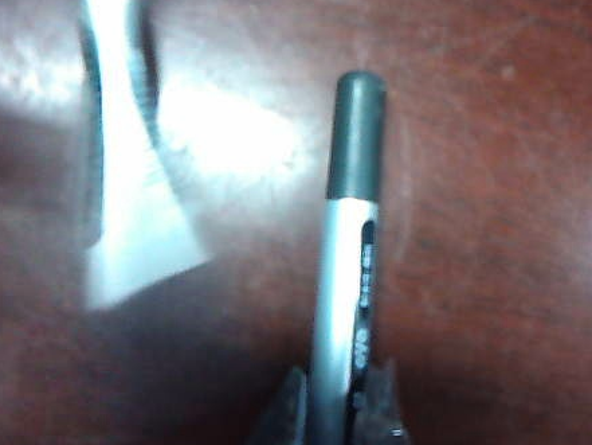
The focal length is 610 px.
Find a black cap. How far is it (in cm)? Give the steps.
Position in the image: (359, 109)
Edge pixels: (352, 196), (363, 71)
Apparent span = sqrt((363 - 352)^2 + (196 - 71)^2) = 125 px
Actual span: about 2.4 cm
Distance = focal length * actual span / apparent span = 610 * 2.4 / 125 = 11.7 cm
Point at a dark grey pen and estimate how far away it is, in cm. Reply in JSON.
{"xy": [347, 264], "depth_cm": 10.6}
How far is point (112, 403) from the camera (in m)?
0.10
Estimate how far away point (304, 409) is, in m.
0.09
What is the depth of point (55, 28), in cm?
11.3
